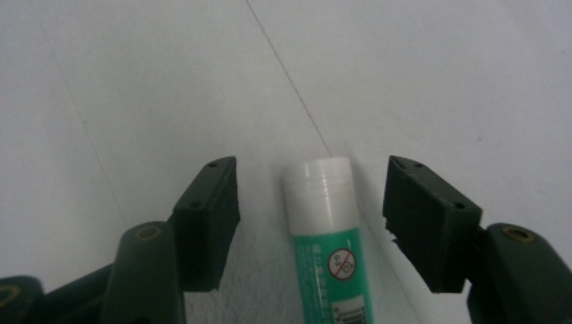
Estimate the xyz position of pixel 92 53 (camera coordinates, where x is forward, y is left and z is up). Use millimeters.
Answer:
(134, 89, 50)

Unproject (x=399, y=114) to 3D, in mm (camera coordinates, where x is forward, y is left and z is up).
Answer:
(127, -50, 21)

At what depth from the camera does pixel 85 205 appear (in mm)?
127

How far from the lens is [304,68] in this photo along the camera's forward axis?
13.1 cm

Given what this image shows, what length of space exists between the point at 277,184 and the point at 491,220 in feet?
0.298

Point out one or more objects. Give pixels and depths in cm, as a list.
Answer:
- green glue stick (329, 263): 9.6 cm

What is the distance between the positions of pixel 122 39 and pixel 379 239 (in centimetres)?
14.6

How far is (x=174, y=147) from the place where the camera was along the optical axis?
128mm

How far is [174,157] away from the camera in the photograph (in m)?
0.128

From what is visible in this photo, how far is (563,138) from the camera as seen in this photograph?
0.124 metres

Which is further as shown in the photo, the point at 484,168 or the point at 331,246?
the point at 484,168

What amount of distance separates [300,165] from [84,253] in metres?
0.102

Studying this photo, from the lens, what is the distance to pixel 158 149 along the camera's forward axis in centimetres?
12.9

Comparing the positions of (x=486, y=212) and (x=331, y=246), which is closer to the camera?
(x=331, y=246)

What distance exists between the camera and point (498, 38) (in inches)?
5.12

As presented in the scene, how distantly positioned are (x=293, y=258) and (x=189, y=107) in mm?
80

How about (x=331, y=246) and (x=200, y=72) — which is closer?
(x=331, y=246)

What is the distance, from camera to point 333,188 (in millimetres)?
99
